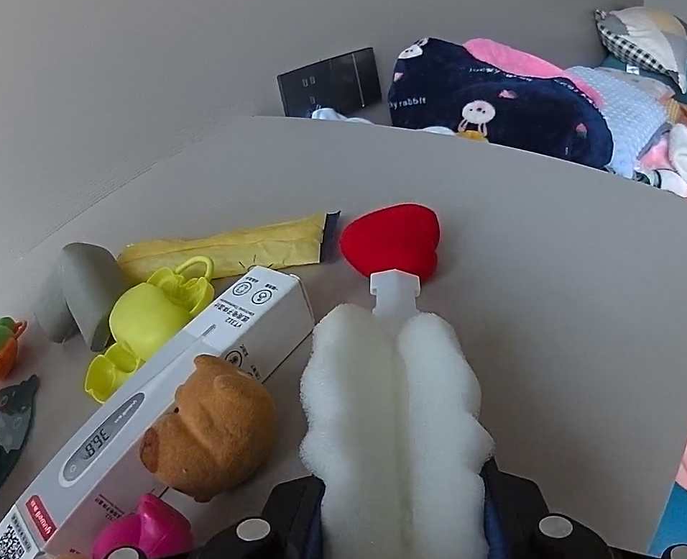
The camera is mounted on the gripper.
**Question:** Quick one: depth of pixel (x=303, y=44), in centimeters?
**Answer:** about 52.0 centimeters

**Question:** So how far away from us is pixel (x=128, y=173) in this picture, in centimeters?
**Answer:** about 42.5 centimeters

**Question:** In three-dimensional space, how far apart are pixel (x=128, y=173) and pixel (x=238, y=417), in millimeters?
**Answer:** about 396 millimeters

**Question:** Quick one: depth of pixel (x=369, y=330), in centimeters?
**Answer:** about 12.6 centimeters

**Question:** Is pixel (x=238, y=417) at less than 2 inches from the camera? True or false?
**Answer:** false

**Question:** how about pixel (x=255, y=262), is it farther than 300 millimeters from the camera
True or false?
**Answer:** false

